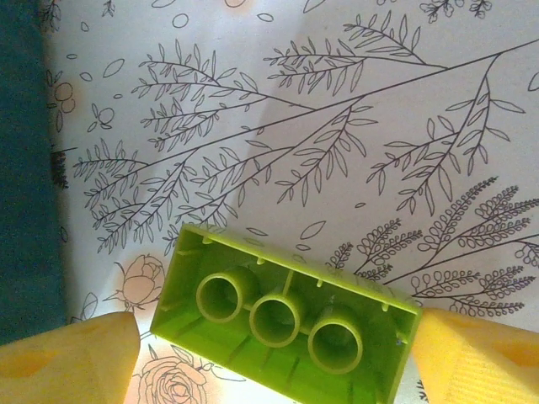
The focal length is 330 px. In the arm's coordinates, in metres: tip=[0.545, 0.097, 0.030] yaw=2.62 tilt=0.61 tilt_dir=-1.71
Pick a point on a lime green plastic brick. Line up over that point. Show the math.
Lime green plastic brick: at (349, 319)
Spot straight below the gripper: (276, 326)
Offset right in the picture ~ 0.020 m
Offset up in the picture ~ 0.003 m
Picture right, in the arm's axes = (cos(yaw), sin(yaw)) = (cos(2.62), sin(2.62)) = (-0.867, 0.498)
Picture up, in the arm's axes = (-sin(yaw), cos(yaw)) = (-0.498, -0.867)
Move = offset right * picture right + offset up * picture up = 0.020 * (-0.867, 0.498) + 0.003 * (-0.498, -0.867) = (-0.019, 0.007) m
Goal = tip + move = (0.545, 0.097) + (-0.019, 0.007) = (0.526, 0.104) m
Distance to move = sqrt((-0.019)**2 + 0.007**2) = 0.02025 m
Lined up already (within 0.02 m)? 0.02025 >= 0.02, so no
